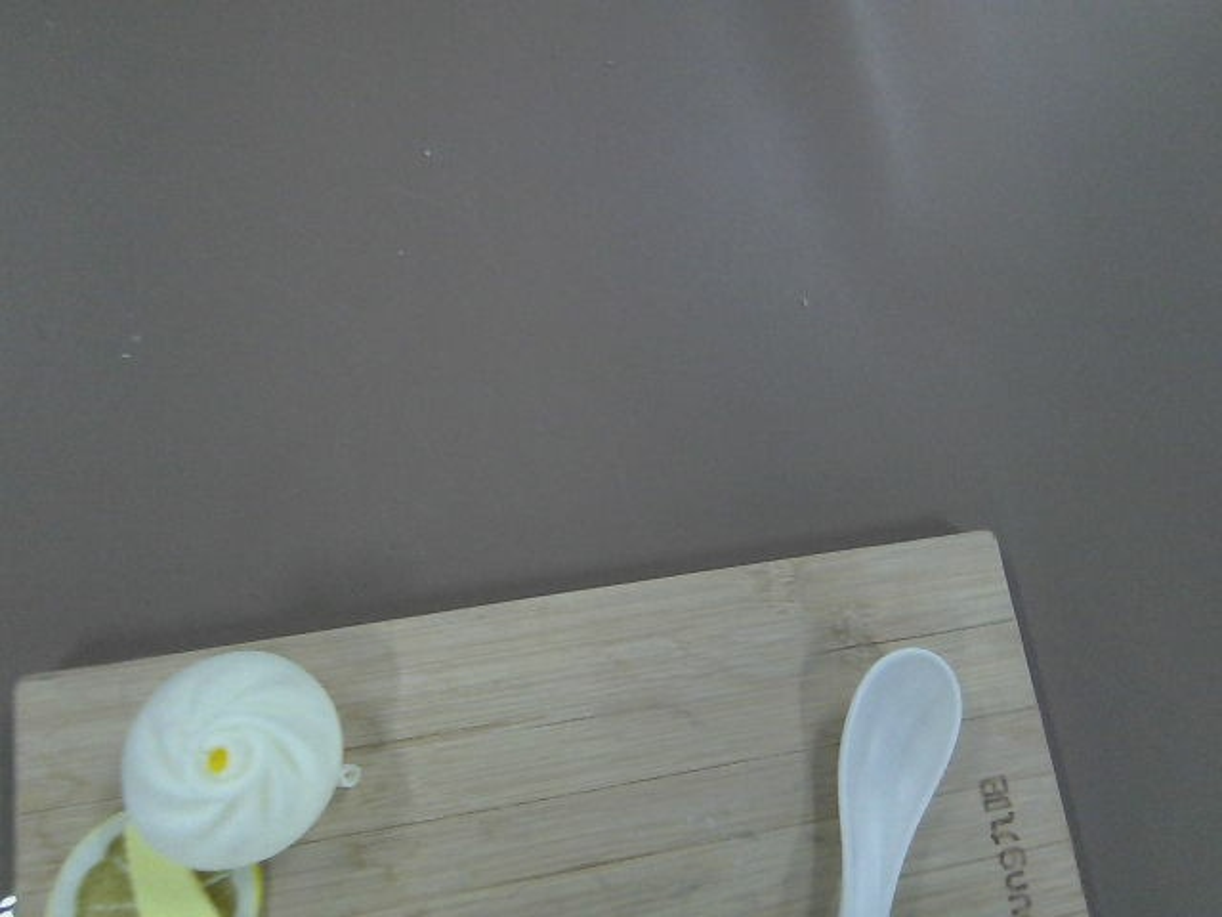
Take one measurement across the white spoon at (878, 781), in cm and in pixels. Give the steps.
Actual span: about 3.0 cm
Endpoints: (839, 768), (928, 798)
Apparent span = sqrt((928 - 839)^2 + (798 - 768)^2) = 94 px
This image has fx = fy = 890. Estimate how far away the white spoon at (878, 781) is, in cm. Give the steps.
Distance = focal length * actual span / apparent span = 890 * 3.0 / 94 = 28.4 cm
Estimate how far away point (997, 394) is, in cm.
34.9
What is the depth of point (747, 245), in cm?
34.7
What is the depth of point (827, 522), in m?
0.326
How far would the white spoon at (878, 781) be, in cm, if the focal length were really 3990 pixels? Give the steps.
Distance = focal length * actual span / apparent span = 3990 * 3.0 / 94 = 127.3 cm
